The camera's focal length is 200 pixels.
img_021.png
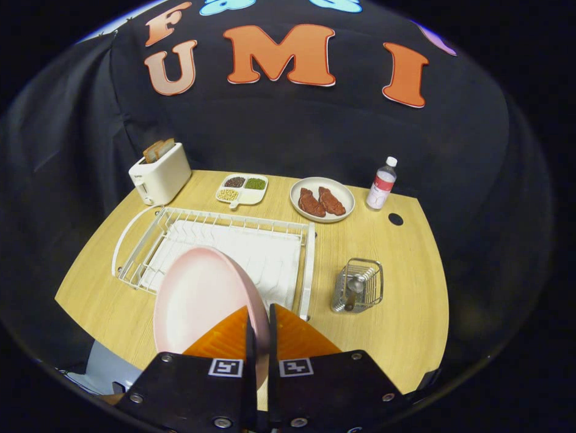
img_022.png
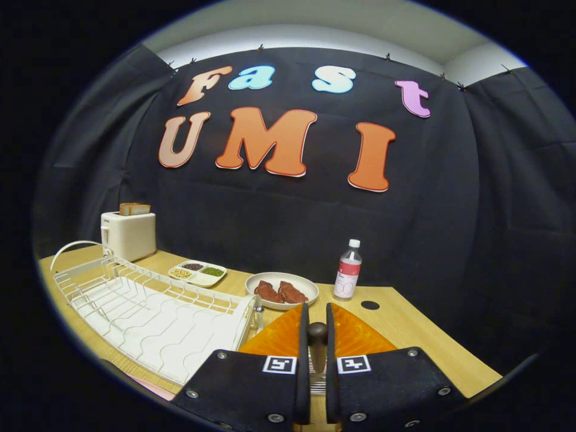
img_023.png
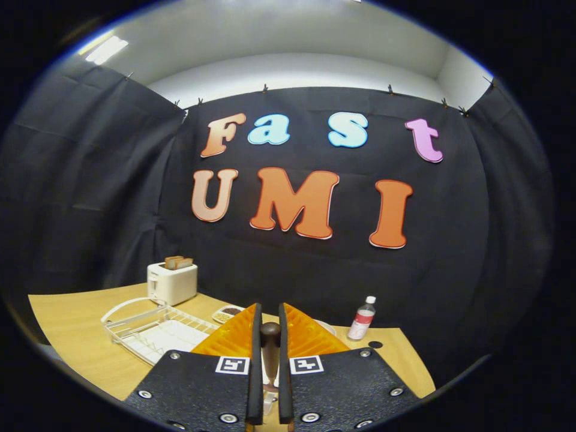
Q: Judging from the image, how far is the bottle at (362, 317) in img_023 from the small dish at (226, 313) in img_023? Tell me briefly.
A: Roughly 45.4 cm.
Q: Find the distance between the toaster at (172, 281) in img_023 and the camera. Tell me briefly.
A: Somewhere near 53.5 cm.
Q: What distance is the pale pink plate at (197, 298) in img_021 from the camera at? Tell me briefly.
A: Its depth is about 19.1 cm.
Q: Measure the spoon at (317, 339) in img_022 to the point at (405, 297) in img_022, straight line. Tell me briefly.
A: Straight line: 70.8 cm.
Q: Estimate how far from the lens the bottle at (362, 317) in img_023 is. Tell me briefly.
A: That's 49.2 cm.
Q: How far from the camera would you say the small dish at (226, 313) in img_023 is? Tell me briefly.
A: Roughly 58.8 cm from the viewpoint.
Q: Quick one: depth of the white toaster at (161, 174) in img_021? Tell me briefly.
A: 48.4 cm from the camera.
